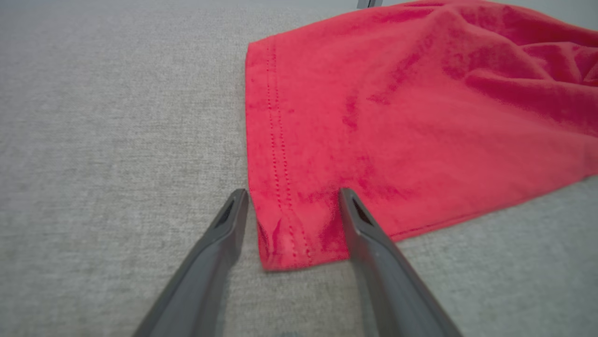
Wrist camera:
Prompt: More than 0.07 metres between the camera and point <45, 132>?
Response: yes

